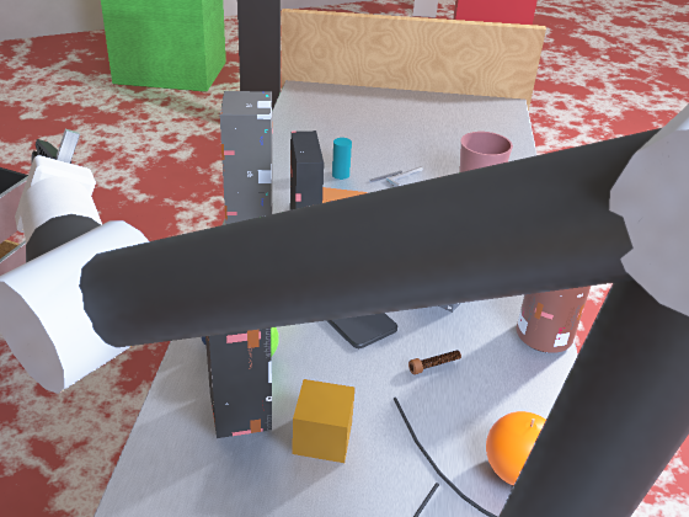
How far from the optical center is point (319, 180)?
3.189 feet

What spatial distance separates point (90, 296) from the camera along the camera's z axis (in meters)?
0.416

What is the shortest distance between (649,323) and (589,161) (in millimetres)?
74

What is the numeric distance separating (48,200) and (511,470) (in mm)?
512

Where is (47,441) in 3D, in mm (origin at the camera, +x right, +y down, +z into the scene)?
(-647, 398, 1576)

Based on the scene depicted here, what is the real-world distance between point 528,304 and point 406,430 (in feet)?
0.746

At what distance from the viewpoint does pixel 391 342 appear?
952 millimetres

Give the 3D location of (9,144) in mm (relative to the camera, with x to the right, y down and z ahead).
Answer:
(-1223, -416, 2617)

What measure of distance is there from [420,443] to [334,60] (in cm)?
97.6

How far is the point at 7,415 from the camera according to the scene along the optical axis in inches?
64.00

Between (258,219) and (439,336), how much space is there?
2.032 feet

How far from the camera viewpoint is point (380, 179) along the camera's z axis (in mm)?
1275

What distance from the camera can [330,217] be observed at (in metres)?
0.353

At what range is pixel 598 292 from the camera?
2102 mm

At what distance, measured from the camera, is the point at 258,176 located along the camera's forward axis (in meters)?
1.057

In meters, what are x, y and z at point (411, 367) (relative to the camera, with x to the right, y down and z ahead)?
(0.081, 0.133, 0.910)

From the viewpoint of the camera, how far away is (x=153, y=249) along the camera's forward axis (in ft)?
1.335
